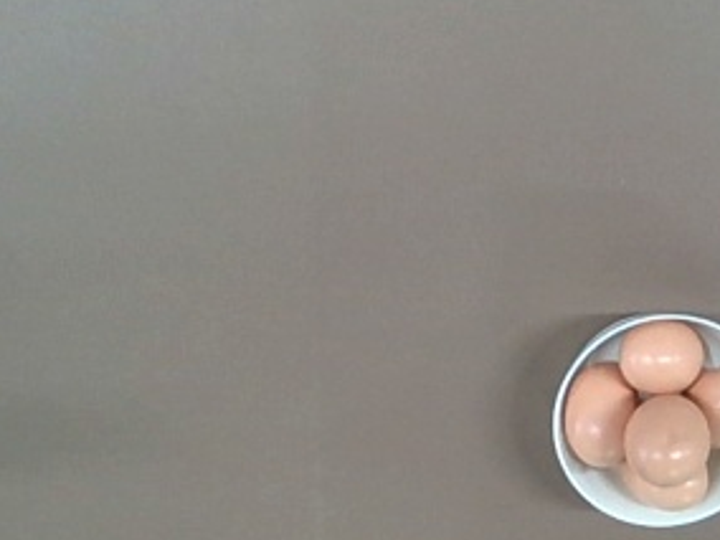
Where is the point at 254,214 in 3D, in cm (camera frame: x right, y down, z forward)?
(-5.5, -3.0, 54.4)

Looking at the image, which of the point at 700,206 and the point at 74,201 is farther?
the point at 74,201

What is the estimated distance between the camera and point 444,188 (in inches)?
20.81

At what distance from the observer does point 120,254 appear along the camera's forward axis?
0.56 metres

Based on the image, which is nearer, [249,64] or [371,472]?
[249,64]

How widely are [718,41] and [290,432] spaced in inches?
12.54

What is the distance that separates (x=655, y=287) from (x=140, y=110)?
0.960 feet

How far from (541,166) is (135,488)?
29.8 cm

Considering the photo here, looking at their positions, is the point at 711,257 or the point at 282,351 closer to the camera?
the point at 711,257

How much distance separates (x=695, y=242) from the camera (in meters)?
0.52

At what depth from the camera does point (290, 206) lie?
54.1cm

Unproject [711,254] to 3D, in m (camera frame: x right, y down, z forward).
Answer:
(0.192, -0.008, 0.518)

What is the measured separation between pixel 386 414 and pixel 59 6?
278 millimetres

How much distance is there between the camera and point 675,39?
0.50 meters

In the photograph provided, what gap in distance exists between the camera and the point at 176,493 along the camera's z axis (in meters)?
0.59

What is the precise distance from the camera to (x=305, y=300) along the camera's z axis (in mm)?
551

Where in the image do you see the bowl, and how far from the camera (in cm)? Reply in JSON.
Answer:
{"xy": [668, 427], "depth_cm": 47.9}

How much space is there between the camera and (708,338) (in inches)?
19.86
